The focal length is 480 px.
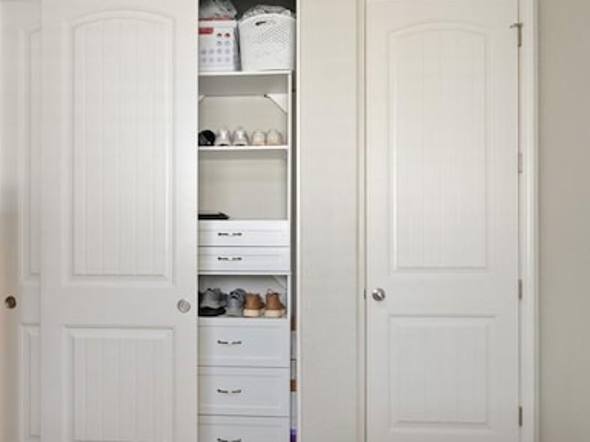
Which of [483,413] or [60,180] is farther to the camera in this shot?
[483,413]

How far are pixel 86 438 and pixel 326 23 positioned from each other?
2126 mm

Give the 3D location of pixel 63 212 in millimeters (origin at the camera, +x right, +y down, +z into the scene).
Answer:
(-1049, -39, 2062)

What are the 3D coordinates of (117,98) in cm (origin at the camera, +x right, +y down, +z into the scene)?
(-80, -55, 210)

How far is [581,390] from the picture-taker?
2114 mm

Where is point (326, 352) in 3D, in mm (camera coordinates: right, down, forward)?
(128, 570, 2086)

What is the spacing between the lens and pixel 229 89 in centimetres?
254

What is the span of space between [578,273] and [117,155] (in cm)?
204

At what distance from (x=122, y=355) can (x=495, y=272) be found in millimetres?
1825

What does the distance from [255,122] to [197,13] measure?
0.69 meters

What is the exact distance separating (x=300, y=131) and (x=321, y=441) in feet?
4.42

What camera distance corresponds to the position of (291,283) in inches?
94.3

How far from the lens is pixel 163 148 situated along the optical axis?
2.10 meters

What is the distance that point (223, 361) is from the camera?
7.73 ft

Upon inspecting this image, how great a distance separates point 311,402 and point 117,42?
5.97ft

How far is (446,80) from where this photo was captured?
249 cm

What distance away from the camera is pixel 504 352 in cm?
246

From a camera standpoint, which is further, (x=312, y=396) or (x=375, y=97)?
(x=375, y=97)

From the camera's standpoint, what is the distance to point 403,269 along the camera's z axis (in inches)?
96.6

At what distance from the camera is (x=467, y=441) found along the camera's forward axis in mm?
2437

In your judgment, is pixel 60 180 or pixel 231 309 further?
pixel 231 309
